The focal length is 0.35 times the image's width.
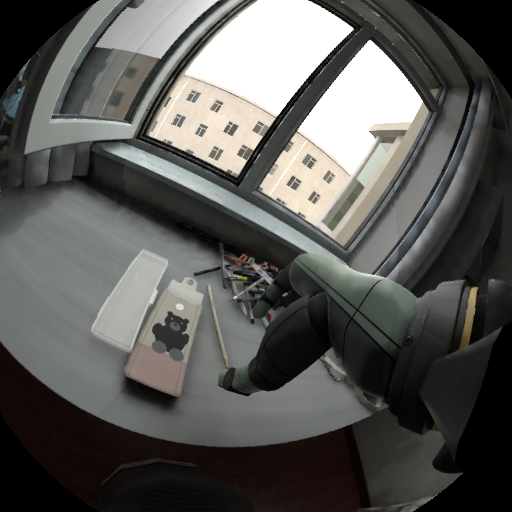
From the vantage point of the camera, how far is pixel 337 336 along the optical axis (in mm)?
68

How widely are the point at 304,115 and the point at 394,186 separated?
0.54 metres

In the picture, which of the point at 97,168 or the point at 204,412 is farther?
the point at 97,168

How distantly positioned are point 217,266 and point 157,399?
0.32 m

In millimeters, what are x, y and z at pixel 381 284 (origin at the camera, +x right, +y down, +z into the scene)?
(54, 12, 65)

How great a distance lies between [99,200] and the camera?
13.19 inches

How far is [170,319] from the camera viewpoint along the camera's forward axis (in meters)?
0.23

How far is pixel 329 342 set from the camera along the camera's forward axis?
0.09 m

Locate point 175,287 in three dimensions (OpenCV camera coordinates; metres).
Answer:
(-0.145, 0.057, 0.302)

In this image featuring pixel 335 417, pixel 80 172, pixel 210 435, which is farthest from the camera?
pixel 80 172

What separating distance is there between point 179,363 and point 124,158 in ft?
1.64

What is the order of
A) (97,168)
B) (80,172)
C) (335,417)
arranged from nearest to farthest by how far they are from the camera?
(335,417) < (80,172) < (97,168)

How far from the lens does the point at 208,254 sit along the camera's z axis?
449 mm

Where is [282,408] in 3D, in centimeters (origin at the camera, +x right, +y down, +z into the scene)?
(4.1, 23.8, 21.0)

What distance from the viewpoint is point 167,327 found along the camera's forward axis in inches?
8.42

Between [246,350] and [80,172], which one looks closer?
[246,350]

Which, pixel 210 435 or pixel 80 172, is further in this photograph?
pixel 80 172

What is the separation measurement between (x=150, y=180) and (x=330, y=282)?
20.48 inches

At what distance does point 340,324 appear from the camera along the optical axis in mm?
67

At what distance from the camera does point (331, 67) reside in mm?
366

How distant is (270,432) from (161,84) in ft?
3.15

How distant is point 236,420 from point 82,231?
1.385 ft

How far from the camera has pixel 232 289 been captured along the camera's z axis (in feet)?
1.25
